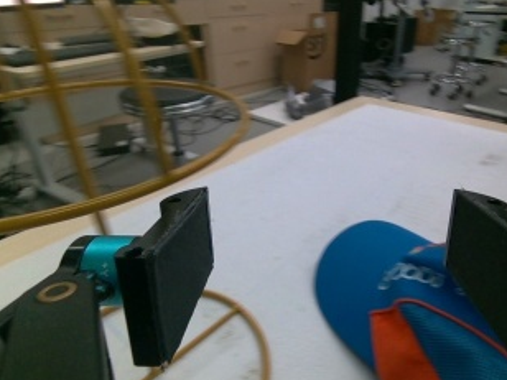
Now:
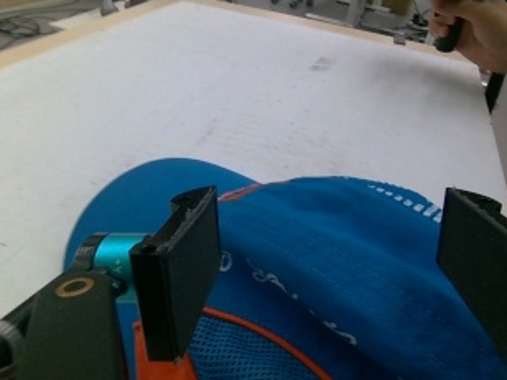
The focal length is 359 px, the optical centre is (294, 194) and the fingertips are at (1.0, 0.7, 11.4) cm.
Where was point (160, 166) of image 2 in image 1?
[367, 225]
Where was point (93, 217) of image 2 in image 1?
[332, 253]
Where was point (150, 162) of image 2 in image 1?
[361, 222]
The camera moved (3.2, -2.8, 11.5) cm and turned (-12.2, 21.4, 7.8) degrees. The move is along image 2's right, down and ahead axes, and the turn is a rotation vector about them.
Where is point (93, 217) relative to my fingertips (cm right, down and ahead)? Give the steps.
Match in image 1: (332, 253)
Lens distortion: small
Corrected for the turn = (332, 253) rotated by (12.2, -21.4, -7.8) degrees = (198, 180)
Shift in x = 198 - 93 = 105 px
Pixels from centre = 198 - 294 = -96 px
Depth = (focal length · move right - pixels from centre · move ahead) / shift = (359 · 3.2 - (-96) · 11.5) / 105 = (1148.8 - (-1104)) / 105 = 2252.8 / 105 = 21.5 cm
Right of the camera ≈ -12.3 cm
Down from the camera ≈ 1.4 cm
Offset = (right, down, depth) - fingertips = (-12.3, 1.4, 21.5) - (1.0, 0.7, 11.4) = (-13.3, 0.7, 10.1) cm
Between the fingers? no
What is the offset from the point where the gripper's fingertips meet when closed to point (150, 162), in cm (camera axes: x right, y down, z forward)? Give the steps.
Match in image 1: (361, 222)
Lens distortion: small
Corrected for the turn = (361, 222) rotated by (12.2, -21.4, -7.8) degrees = (223, 144)
Shift in x = 223 - 150 = 73 px
Pixels from centre = 223 - 294 = -71 px
Depth = (focal length · move right - pixels from centre · move ahead) / shift = (359 · 3.2 - (-71) · 11.5) / 73 = (1148.8 - (-816.5)) / 73 = 1965.3 / 73 = 26.9 cm
Right of the camera = (x - centre x) · depth / focal length = (150 - 294) · 26.9 / 359 = -10.8 cm
Down from the camera = (y - centre y) · depth / focal length = (162 - 194) · 26.9 / 359 = -2.4 cm
Offset = (right, down, depth) - fingertips = (-10.8, -2.4, 26.9) - (1.0, 0.7, 11.4) = (-11.8, -3.1, 15.5) cm
Between the fingers? no
